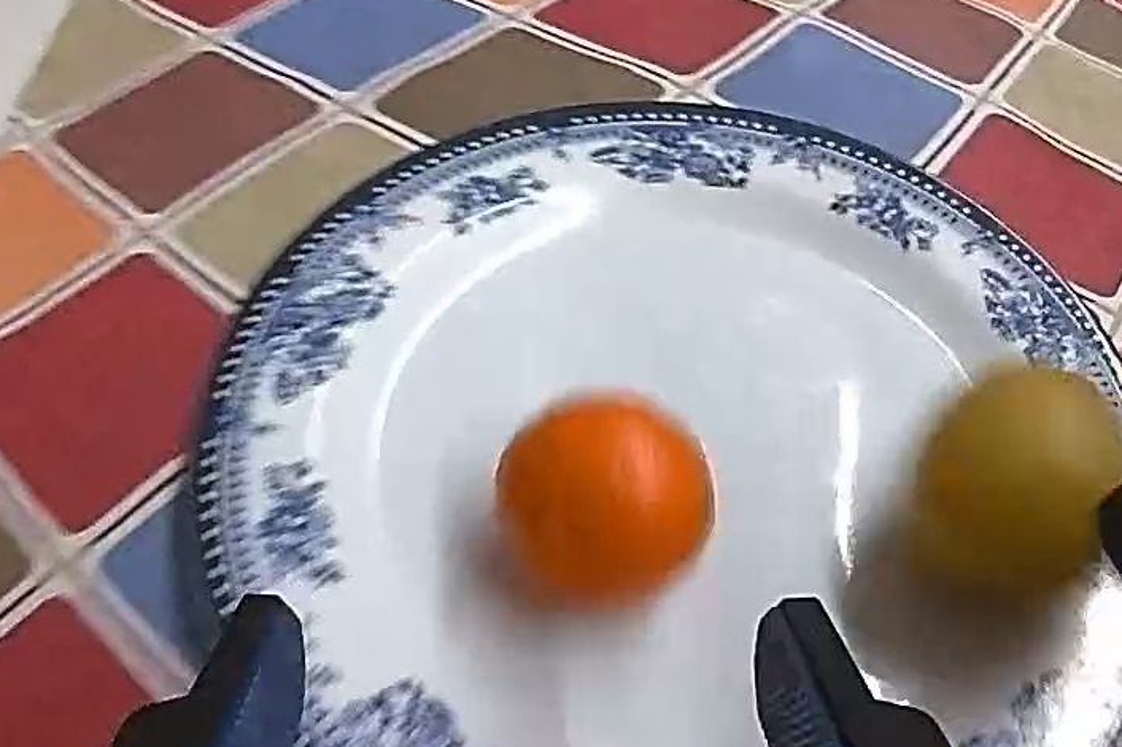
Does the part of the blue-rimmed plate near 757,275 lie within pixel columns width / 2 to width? yes
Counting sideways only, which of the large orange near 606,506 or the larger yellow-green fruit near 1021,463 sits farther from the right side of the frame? the large orange
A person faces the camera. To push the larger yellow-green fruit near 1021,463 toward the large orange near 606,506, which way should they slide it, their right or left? right
